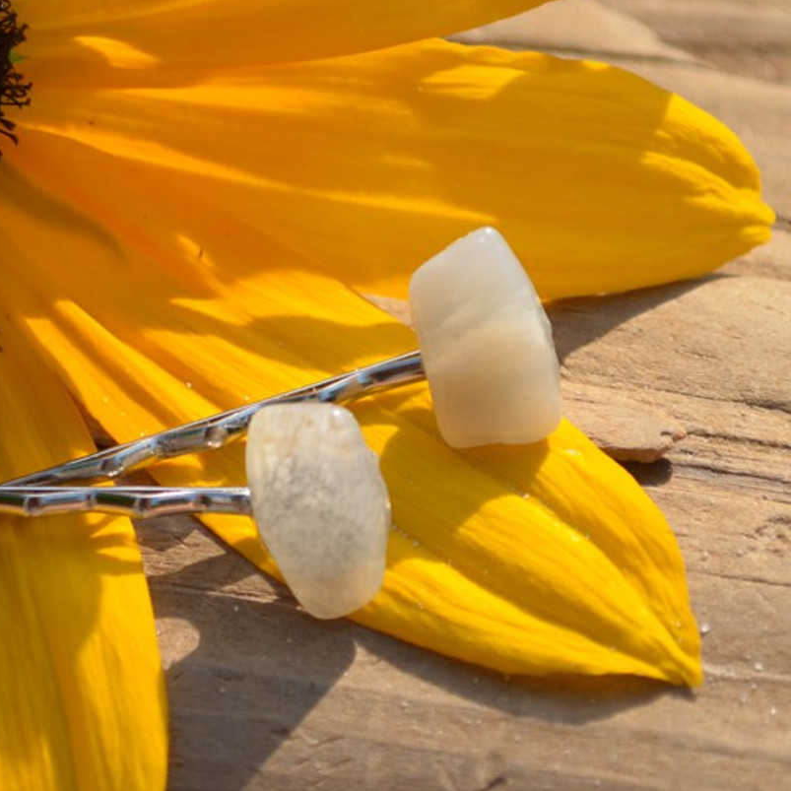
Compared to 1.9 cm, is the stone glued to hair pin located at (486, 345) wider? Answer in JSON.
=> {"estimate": false}
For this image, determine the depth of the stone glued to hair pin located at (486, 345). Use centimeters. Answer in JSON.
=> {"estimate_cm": 17.1}
